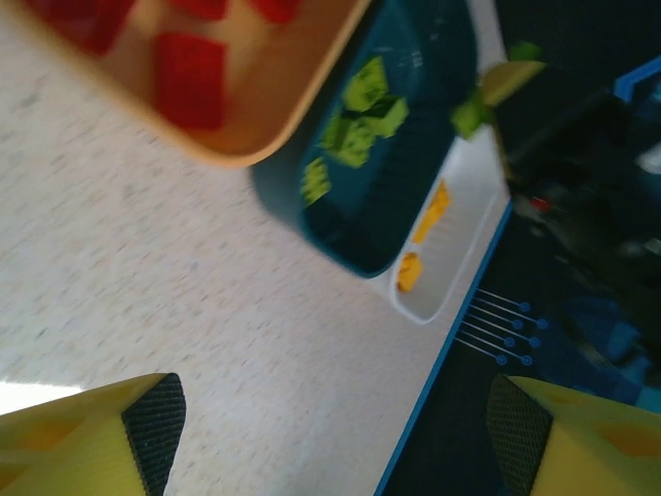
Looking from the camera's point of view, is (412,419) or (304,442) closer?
(304,442)

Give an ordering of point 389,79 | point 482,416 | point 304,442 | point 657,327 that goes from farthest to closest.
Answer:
point 482,416 > point 304,442 > point 389,79 > point 657,327

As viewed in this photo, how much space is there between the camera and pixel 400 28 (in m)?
0.370

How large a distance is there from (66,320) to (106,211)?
2.68 inches

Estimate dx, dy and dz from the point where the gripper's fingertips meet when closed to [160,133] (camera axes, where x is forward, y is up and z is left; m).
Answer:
(0.082, 0.084, 0.076)

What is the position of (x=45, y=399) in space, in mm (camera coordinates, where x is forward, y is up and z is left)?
(236, -90, 169)

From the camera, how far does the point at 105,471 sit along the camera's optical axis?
6.4 centimetres

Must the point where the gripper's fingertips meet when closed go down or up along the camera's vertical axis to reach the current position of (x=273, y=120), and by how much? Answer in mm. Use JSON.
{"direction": "up", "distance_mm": 108}

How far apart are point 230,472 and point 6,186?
322 mm

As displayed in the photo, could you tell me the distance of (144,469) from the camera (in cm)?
7.6

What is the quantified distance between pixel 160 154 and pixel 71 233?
67 mm

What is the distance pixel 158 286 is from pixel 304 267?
14.2 cm

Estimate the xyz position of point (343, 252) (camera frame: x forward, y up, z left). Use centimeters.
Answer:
(34.6, -0.4, -1.1)

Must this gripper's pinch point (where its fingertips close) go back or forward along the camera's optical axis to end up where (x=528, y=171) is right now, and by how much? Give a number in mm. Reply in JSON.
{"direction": "forward", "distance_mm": 128}

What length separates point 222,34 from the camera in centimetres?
24.6

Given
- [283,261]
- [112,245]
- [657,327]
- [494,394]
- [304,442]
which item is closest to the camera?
[494,394]

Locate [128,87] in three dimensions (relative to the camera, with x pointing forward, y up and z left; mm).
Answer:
(214, 86, 109)

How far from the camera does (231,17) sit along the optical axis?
0.247 m

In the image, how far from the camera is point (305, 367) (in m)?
0.429

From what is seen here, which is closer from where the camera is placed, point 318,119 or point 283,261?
point 318,119

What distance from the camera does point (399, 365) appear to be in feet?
2.033

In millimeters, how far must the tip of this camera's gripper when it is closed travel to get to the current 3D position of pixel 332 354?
381

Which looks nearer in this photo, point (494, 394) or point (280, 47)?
point (494, 394)

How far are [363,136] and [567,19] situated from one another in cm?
37.1

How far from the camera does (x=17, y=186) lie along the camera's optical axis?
0.195m

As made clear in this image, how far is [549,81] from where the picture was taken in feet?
0.707

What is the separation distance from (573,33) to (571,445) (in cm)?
61.4
